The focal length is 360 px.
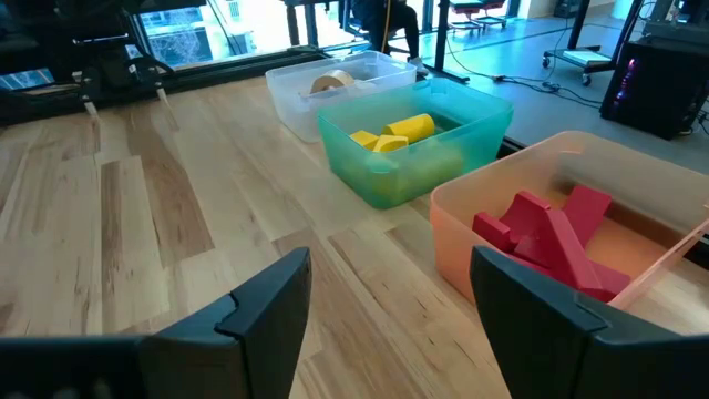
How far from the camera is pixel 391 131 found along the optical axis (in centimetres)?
42.3

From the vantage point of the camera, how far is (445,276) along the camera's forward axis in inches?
11.03

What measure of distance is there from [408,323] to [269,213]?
17.5 cm

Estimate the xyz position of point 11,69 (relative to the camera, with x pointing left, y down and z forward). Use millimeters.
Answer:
(741, -279, 756)

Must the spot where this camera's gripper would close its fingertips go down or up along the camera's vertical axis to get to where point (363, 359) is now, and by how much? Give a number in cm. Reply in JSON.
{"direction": "down", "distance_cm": 8.4}

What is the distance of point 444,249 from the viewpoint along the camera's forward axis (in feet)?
0.854

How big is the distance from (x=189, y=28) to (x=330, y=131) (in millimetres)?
3543

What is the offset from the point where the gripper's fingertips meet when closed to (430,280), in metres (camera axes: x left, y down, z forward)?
(-0.043, 0.044, 0.173)

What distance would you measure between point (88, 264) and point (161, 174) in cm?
14.1

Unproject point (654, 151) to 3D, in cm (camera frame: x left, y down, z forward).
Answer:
(-170.6, -29.1, 207.7)

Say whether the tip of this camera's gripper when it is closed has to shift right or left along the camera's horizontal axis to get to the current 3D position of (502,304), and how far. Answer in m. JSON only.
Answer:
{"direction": "right", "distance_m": 0.023}

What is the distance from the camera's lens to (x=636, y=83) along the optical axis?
2232 mm

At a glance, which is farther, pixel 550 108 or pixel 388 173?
pixel 550 108

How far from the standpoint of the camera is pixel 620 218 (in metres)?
0.316

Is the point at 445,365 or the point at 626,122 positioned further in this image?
the point at 626,122

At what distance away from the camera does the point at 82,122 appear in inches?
21.47

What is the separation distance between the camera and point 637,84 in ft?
7.313

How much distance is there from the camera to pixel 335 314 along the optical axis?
26.1 centimetres

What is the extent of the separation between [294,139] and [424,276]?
28.0cm

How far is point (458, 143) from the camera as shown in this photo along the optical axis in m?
0.348

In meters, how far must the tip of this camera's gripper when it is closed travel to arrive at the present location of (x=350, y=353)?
0.153

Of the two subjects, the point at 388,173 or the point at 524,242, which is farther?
the point at 388,173

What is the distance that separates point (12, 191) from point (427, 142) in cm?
45.2

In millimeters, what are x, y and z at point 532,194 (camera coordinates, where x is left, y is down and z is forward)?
(-147, -6, 310)

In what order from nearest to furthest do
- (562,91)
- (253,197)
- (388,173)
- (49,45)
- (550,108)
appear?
1. (388,173)
2. (253,197)
3. (49,45)
4. (550,108)
5. (562,91)

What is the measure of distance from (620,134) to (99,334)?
2756 mm

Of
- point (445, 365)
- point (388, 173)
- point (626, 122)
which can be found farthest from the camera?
point (626, 122)
